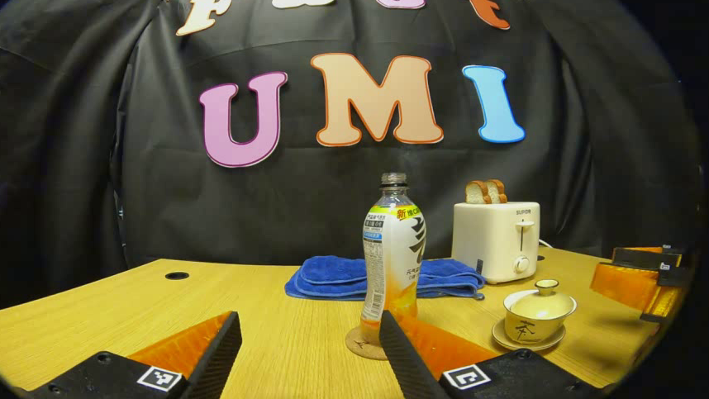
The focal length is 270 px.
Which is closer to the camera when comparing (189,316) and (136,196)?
(189,316)

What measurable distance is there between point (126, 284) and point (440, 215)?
0.83 m

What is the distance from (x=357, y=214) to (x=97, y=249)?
2.947 feet

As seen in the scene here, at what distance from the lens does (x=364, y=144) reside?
70.7 centimetres

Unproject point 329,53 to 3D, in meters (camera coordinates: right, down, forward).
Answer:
(-0.061, -0.518, 0.710)

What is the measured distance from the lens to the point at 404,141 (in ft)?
2.31

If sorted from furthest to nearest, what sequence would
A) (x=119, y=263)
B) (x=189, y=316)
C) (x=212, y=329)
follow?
1. (x=119, y=263)
2. (x=189, y=316)
3. (x=212, y=329)

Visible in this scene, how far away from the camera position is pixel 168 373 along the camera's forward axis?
5.3cm

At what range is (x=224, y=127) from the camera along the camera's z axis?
70.1 cm

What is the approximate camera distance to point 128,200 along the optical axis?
67.2 centimetres

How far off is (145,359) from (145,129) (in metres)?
0.96

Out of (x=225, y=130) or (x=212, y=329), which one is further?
(x=225, y=130)

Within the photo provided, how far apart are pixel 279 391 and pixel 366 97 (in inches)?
29.45

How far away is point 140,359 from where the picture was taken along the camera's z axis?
0.06m

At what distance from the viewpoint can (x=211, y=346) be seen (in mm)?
85

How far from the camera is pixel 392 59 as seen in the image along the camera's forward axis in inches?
28.24

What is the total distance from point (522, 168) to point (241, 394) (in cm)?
90.7

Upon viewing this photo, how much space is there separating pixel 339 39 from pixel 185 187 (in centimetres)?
73.0

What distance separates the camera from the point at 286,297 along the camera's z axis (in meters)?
0.43

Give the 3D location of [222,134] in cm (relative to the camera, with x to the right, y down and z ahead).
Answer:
(-38.9, -22.6, 70.0)

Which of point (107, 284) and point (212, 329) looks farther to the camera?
point (107, 284)

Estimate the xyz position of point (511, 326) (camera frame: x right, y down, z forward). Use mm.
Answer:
(182, 156, 225)

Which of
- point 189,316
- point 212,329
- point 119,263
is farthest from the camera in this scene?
point 119,263
